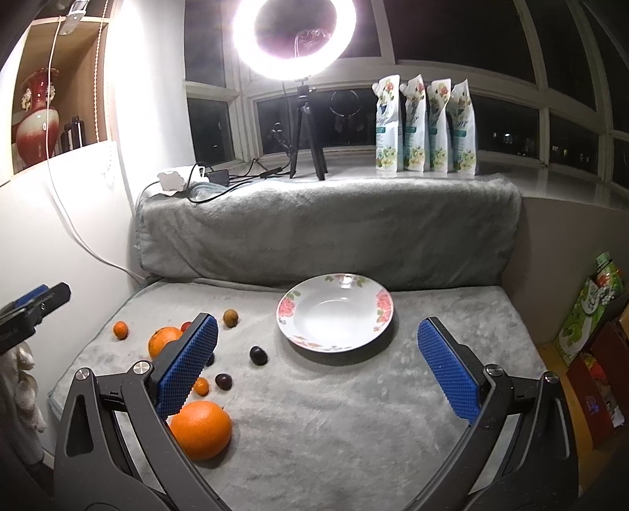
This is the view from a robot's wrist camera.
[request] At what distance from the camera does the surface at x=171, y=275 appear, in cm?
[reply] 51.5 cm.
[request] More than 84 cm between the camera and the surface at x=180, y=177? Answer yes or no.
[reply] No.
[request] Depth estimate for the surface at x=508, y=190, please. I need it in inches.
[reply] 12.4 in.
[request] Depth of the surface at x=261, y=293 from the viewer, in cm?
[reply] 47.1 cm.
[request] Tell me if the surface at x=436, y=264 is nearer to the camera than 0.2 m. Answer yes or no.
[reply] No.
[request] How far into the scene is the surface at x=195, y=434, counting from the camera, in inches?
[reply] 6.5 in.
